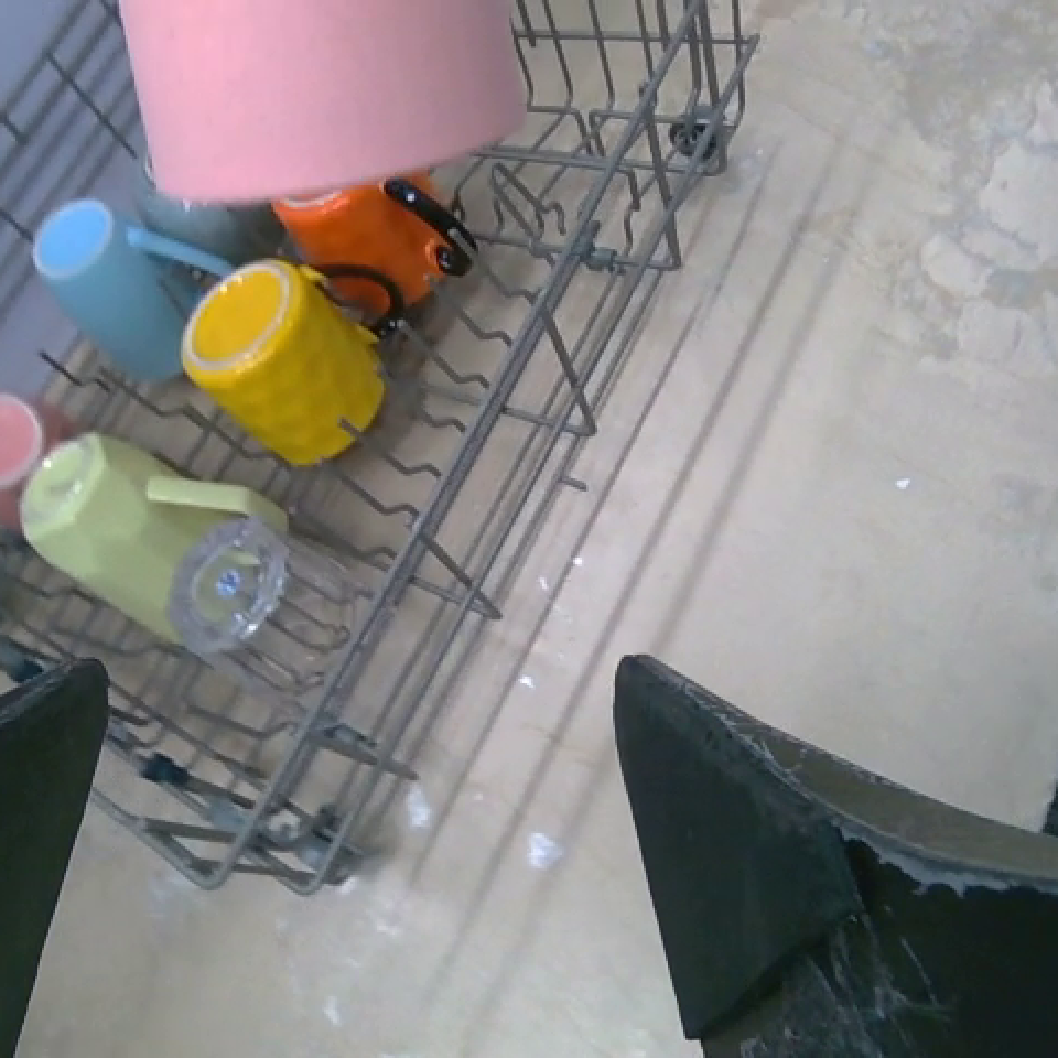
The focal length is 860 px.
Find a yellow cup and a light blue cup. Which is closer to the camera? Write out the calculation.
Yellow cup: at (270, 347), depth ≈ 43.7 cm
Light blue cup: at (113, 274), depth ≈ 51.7 cm
Depths: 43.7 < 51.7
Closer: yellow cup
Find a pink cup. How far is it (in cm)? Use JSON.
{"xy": [1, 435], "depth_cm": 49.2}
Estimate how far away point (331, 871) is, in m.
0.43
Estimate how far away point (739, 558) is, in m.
0.44
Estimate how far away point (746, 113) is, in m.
0.55
